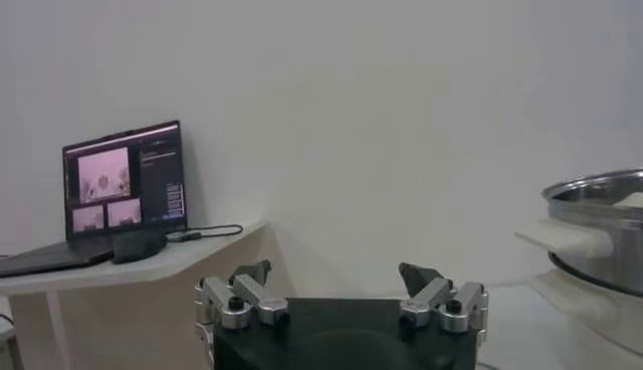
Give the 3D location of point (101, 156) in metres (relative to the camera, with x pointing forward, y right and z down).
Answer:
(0.844, -0.564, -0.088)

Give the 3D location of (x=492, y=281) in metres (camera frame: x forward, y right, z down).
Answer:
(0.688, 0.357, 0.188)

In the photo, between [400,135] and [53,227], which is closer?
[400,135]

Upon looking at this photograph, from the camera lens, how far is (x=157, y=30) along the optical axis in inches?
33.22

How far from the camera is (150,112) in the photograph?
2.816 feet

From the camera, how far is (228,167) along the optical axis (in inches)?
32.00

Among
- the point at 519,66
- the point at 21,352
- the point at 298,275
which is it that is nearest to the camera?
the point at 519,66

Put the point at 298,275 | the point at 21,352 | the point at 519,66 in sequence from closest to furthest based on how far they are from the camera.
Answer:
1. the point at 519,66
2. the point at 298,275
3. the point at 21,352

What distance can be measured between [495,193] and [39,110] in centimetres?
121.8

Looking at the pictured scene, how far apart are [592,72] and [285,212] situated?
2.226ft

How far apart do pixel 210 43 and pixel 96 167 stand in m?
0.430

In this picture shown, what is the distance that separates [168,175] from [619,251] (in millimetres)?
802

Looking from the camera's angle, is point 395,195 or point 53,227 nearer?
point 395,195

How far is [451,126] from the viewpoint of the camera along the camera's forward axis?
27.17 inches

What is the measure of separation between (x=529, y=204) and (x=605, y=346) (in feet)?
1.364

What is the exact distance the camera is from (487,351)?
0.477m

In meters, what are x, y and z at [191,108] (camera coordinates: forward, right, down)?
(0.830, -0.327, -0.207)

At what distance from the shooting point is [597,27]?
620 millimetres

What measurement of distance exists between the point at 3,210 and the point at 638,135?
158.7 centimetres

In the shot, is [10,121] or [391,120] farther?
[10,121]

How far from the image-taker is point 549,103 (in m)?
0.645

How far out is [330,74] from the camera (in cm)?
74.6

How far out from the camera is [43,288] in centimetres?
47.8
